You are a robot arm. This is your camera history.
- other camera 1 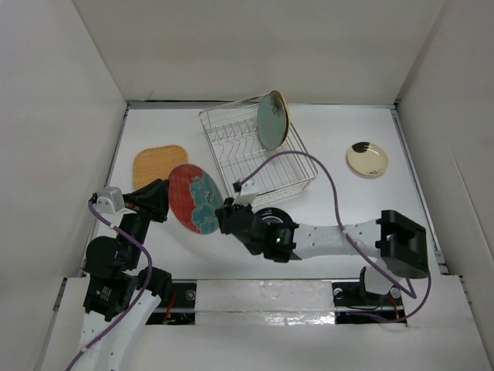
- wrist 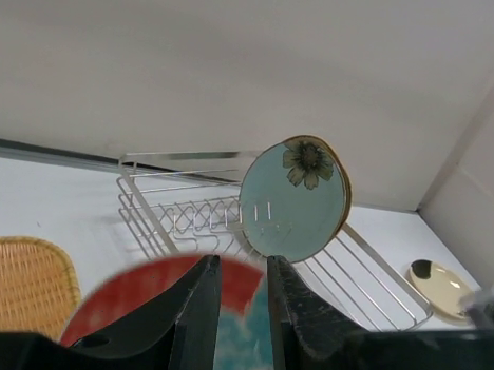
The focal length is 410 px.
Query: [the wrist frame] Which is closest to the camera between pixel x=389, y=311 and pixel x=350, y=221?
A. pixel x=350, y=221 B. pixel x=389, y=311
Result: B. pixel x=389, y=311
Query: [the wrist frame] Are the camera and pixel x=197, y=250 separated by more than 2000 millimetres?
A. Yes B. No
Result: B. No
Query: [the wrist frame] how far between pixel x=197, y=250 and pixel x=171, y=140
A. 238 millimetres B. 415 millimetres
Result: A. 238 millimetres
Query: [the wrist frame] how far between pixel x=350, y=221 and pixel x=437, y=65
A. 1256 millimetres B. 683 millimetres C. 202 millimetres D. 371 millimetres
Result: D. 371 millimetres
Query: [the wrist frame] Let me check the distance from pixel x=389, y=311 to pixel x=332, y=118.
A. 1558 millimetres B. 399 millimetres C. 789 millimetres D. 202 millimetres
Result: B. 399 millimetres
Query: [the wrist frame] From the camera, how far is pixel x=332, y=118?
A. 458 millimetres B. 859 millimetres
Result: B. 859 millimetres
